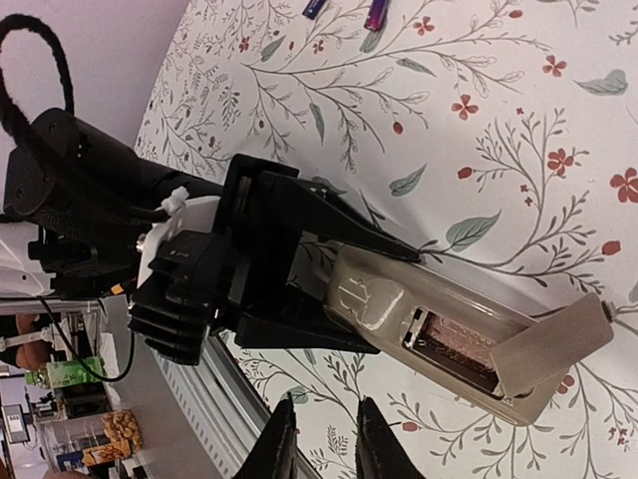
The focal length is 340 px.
Now find how far the point at (294, 333) is from the remote at (399, 299). (in mm)
Not visible? Then just say "null".
56 mm
How far is the point at (192, 111) from the point at (160, 76)? (in mm)
164 mm
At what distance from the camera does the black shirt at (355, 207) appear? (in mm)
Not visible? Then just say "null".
null
